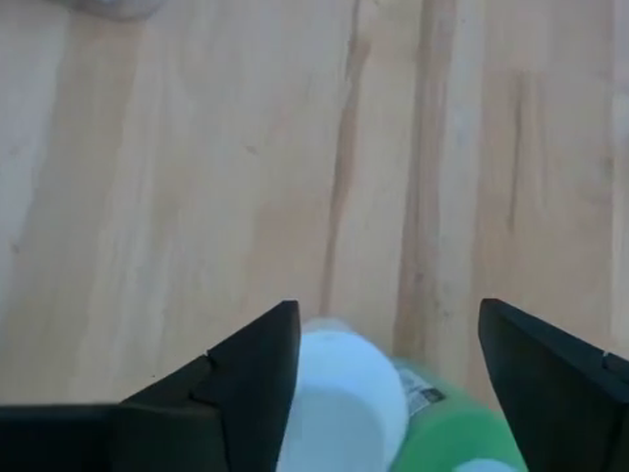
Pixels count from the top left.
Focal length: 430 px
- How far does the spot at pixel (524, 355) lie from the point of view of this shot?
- 3.2 in.
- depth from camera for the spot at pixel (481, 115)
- 11.2 in.
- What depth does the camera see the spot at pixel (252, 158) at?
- 11.0 in.
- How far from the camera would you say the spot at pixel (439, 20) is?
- 11.7 in.
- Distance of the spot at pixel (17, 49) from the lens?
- 11.5 in.
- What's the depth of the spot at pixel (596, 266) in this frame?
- 10.5 in.
